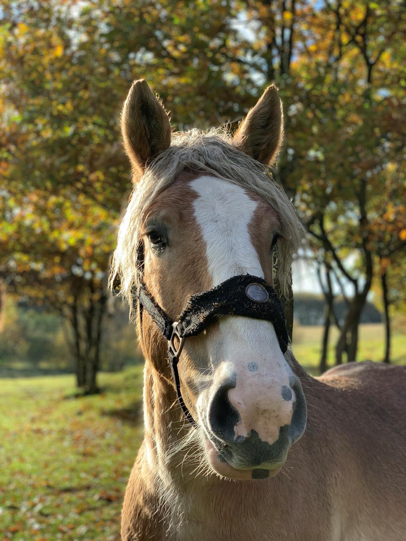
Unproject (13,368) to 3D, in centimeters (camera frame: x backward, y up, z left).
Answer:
(-4819, -1036, 2000)

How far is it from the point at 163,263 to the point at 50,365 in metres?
51.3

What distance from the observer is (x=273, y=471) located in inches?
65.9

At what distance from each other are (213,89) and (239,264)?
21.2 ft

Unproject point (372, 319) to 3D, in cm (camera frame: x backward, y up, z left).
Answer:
(-5153, -557, -1904)

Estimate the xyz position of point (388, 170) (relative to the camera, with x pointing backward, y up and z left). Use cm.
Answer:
(-1183, 259, -480)

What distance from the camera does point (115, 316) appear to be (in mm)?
24594

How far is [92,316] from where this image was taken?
21672 millimetres

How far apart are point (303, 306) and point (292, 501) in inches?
1567

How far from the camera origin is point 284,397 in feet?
5.12

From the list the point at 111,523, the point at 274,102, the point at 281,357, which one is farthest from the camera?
the point at 111,523

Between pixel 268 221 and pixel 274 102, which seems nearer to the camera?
pixel 268 221

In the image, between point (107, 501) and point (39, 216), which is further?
point (39, 216)

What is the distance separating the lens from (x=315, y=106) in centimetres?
793

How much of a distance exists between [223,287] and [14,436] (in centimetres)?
1474

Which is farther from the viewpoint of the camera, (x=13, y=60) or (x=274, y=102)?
(x=13, y=60)

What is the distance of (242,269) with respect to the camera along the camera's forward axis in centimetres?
181

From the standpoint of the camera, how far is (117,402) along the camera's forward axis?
18.0 metres

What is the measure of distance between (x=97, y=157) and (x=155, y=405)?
20.8 ft

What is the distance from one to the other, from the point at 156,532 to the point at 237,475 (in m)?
0.87

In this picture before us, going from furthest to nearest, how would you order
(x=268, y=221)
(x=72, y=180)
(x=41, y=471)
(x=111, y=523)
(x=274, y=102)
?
(x=41, y=471), (x=72, y=180), (x=111, y=523), (x=274, y=102), (x=268, y=221)

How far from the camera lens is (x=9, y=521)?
7367mm

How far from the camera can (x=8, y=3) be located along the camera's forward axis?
8930 mm
